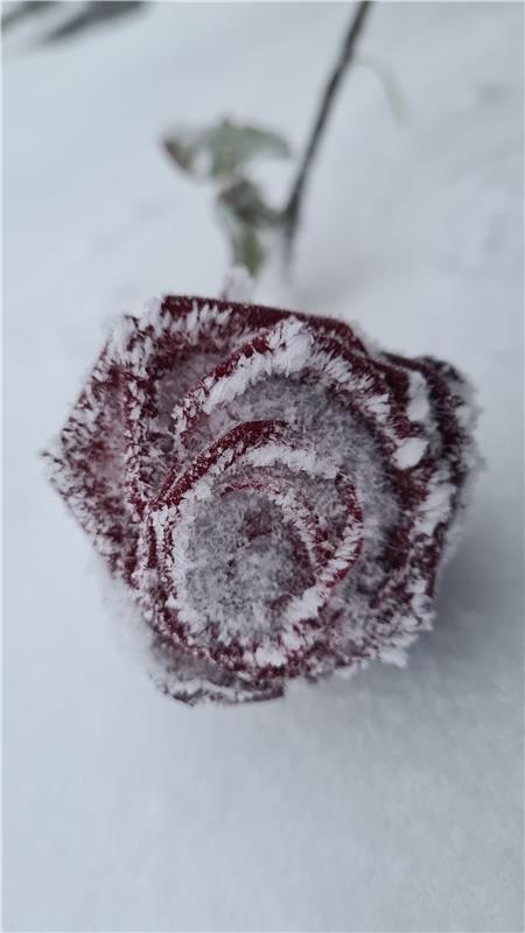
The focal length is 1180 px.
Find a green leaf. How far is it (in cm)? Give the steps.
Position in the image: (223, 148)
Edge pixels: (167, 152), (287, 144)
Size in pixels = sqrt((287 - 167)^2 + (152 - 144)^2) = 120 px
Actual size: about 3.2 cm
Depth = focal length * actual size / size in pixels = 1180 * 3.2 / 120 = 31.5 cm
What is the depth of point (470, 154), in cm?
33.1
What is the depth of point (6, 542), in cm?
29.8
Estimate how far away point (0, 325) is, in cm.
37.2
